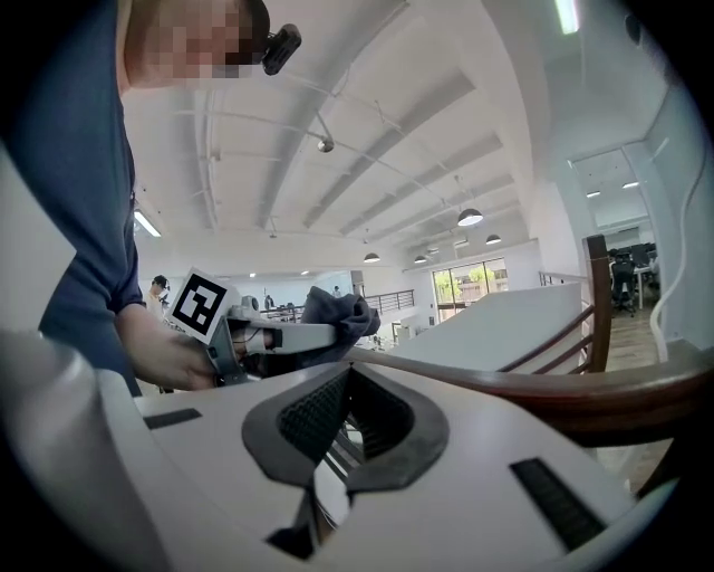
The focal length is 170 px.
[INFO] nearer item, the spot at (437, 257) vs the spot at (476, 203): spot at (476, 203)
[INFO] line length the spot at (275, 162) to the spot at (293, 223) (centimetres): 241
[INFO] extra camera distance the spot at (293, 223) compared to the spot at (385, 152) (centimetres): 233
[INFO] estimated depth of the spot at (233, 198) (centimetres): 322
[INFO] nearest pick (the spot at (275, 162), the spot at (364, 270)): spot at (275, 162)
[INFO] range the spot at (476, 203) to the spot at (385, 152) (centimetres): 349
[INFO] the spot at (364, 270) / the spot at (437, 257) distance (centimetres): 289
